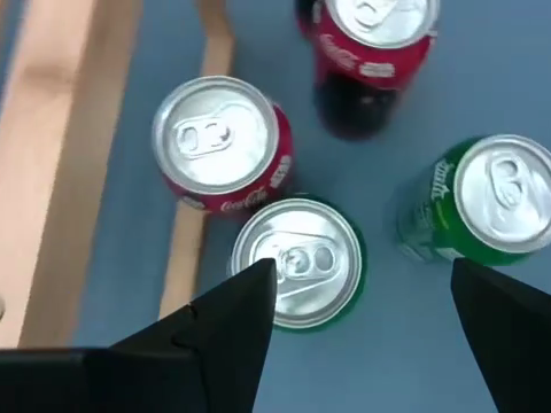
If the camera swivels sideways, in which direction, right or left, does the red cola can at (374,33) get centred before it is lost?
right
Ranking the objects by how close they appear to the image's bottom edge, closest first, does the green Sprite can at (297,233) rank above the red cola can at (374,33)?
yes
